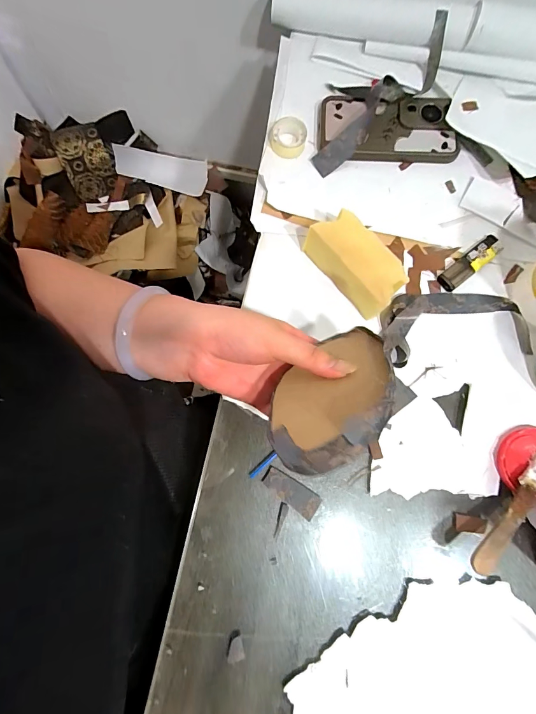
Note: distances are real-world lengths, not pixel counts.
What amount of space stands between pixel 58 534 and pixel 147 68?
701mm

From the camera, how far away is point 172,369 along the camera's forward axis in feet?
0.98

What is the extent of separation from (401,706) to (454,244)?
18.15 inches

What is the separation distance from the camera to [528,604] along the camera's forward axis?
0.34 meters

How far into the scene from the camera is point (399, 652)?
328 mm

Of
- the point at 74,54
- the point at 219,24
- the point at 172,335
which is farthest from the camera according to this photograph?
the point at 74,54

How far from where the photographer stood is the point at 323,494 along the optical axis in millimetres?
353

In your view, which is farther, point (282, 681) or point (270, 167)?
point (270, 167)

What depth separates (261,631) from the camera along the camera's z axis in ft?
1.09

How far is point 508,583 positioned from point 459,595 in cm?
4.9

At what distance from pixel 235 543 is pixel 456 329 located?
1.050ft

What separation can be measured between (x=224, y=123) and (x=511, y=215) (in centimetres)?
54.9

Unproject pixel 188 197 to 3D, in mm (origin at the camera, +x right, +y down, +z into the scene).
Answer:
(-173, -348, 774)

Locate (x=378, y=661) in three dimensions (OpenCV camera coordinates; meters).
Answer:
(0.102, 0.281, 0.327)

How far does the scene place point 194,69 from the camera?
577 millimetres

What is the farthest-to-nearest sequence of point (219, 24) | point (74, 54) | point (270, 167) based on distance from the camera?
1. point (74, 54)
2. point (219, 24)
3. point (270, 167)

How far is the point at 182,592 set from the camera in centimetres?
33.8

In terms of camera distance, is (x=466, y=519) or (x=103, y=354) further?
(x=466, y=519)

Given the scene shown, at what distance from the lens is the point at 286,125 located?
415 millimetres

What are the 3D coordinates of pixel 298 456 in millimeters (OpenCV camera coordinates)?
(21, 66, 236)

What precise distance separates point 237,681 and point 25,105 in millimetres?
986

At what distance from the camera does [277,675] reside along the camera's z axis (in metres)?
0.33

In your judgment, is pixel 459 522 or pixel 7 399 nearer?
pixel 7 399
